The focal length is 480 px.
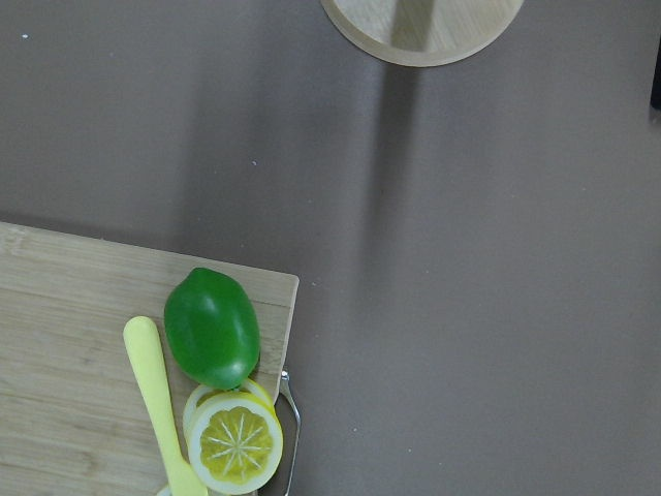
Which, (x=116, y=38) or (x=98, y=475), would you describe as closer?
(x=98, y=475)

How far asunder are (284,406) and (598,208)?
0.829ft

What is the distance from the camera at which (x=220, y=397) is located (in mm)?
295

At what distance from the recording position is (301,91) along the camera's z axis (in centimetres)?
33.0

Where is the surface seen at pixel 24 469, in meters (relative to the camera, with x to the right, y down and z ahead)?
(-0.202, 0.146, 0.311)

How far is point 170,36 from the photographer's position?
1.086 ft

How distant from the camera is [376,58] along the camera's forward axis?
32.9 cm

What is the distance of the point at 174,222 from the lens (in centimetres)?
32.8

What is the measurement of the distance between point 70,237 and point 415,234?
0.230 metres

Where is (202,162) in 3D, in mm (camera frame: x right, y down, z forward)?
(-89, -58, 329)

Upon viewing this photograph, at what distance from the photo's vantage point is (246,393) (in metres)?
0.297

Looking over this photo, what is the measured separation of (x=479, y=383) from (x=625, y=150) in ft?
0.620

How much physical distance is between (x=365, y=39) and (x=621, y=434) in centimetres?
31.9

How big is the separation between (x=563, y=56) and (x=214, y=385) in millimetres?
315

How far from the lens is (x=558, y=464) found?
0.323 meters

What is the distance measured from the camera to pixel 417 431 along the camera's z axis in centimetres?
32.4

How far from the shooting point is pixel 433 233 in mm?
327

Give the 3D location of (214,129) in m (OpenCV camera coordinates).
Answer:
(-0.081, -0.081, 0.329)

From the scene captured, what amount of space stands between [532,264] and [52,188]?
13.15 inches
